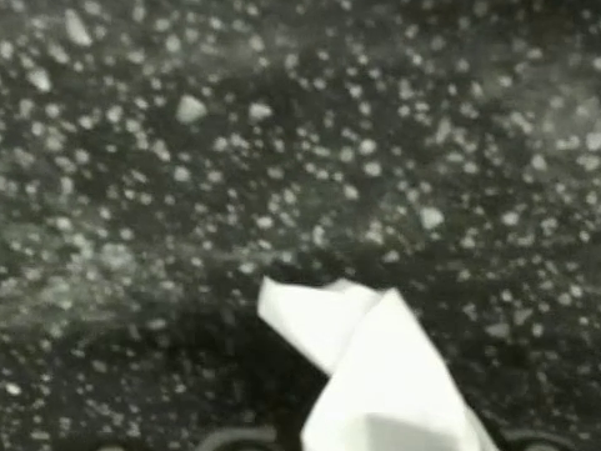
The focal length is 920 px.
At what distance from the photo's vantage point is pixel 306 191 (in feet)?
0.502

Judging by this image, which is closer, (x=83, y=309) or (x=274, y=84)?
(x=274, y=84)

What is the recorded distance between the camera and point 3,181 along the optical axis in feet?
0.505

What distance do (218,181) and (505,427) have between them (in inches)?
2.35

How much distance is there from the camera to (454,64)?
141mm

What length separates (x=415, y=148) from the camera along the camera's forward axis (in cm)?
14.9

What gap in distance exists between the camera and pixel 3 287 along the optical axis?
166 mm

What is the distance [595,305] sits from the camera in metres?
0.163

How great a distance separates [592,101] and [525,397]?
0.059 m

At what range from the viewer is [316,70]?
0.467ft

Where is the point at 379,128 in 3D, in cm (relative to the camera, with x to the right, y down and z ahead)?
(1.2, -1.5, 14.7)

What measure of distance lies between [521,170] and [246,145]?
44mm

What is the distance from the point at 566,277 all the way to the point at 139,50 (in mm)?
80

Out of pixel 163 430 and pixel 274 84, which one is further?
pixel 163 430

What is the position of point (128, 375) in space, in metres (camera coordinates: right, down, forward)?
(-0.034, 0.029, 0.176)

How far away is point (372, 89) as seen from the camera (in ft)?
0.471

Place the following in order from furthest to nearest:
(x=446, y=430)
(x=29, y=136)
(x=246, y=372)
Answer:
(x=246, y=372) → (x=29, y=136) → (x=446, y=430)

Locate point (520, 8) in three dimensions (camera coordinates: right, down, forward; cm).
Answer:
(3.1, -3.1, 13.7)

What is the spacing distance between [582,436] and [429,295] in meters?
0.044

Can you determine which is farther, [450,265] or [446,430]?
[450,265]

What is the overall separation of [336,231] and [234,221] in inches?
0.69

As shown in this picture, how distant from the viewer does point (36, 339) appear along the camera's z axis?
172mm

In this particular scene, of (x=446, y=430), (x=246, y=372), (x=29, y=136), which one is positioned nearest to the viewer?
(x=446, y=430)
